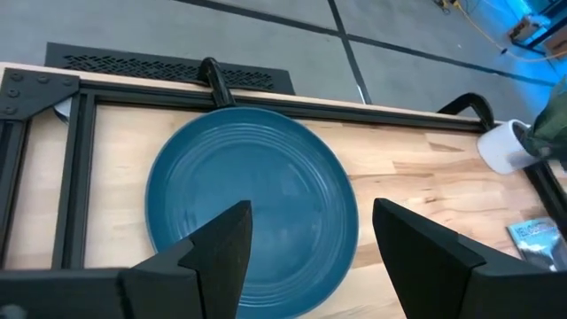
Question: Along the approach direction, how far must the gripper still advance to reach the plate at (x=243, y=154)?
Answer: Close to 25.8 cm.

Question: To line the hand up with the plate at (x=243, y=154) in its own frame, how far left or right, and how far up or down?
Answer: Go 6.7 cm left and 6.3 cm down.

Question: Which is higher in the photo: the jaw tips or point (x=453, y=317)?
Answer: The jaw tips are higher in the photo.

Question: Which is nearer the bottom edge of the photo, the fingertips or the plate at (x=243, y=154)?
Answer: The fingertips are closer to the bottom edge than the plate at (x=243, y=154).

